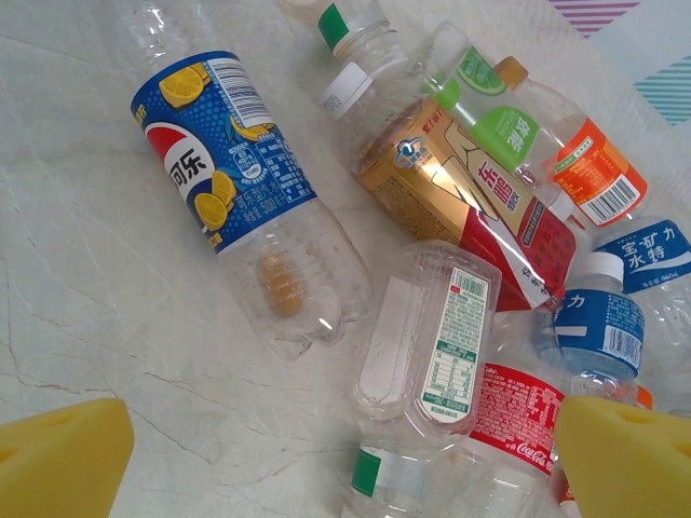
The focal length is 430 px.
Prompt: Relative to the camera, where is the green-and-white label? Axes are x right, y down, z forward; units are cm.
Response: 5.9, 4.3, 21.5

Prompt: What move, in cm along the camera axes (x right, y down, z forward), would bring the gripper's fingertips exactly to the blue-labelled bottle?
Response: -4.8, -7.7, 8.6

